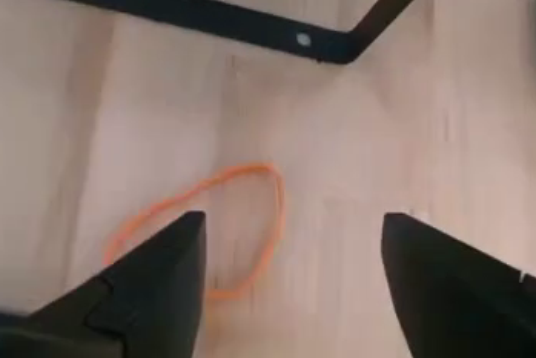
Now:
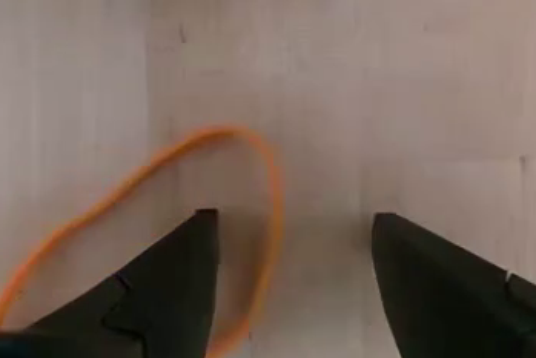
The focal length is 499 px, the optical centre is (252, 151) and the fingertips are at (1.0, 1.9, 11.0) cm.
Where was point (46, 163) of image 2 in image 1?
[152, 171]
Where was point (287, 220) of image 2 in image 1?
[286, 218]
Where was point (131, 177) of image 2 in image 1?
[200, 185]
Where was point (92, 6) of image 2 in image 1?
[193, 94]
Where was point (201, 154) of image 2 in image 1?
[241, 178]
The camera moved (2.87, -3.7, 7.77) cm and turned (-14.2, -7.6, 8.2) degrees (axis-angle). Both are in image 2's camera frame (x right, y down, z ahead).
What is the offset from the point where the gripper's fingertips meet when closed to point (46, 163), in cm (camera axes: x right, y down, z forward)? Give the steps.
Match in image 1: (152, 171)
Lens distortion: small
Without the rotation = (152, 171) rotated by (14.2, 7.6, -8.2) degrees = (213, 56)
Parallax in x = 213 − 46 = 167 px
Pixels from centre = 213 − 252 = -39 px
Depth = (focal length × move right − pixels from centre × move ahead) / parallax = (499 × 2.87 − (-39) × 7.77) / 167 = (1432.13 − (-303.03)) / 167 = 1735.16 / 167 = 10.4 cm
Right of the camera = (x − centre x) × depth / focal length = (46 − 252) × 10.4 / 499 = -4.3 cm
Down from the camera = (y − centre y) × depth / focal length = (163 − 151) × 10.4 / 499 = 0.3 cm
From the fingertips = (right, down, depth) − fingertips = (-4.3, 0.3, 10.4) − (1.0, 1.9, 11.0) = (-5.3, -1.6, -0.6) cm
Between the fingers? no
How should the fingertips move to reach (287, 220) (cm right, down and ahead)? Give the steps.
Match in image 1: (286, 218)
Lens distortion: small
Without the rotation = (286, 218) rotated by (14.2, 7.6, -8.2) degrees = (354, 84)
Parallax in y = 84 − 220 = -136 px
Pixels from centre = 84 − 151 = -67 px
Depth = (focal length × move down − pixels from centre × move ahead) / parallax = (499 × (-3.7) − (-67) × 7.77) / (-136) = (-1846.3 − (-520.59)) / (-136) = -1325.71 / (-136) = 9.7 cm
Right of the camera = (x − centre x) × depth / focal length = (287 − 252) × 9.7 / 499 = 0.7 cm
Down from the camera = (y − centre y) × depth / focal length = (220 − 151) × 9.7 / 499 = 1.3 cm
From the fingertips = (right, down, depth) − fingertips = (0.7, 1.3, 9.7) − (1.0, 1.9, 11.0) = (-0.3, -0.6, -1.3) cm
Between the fingers? yes
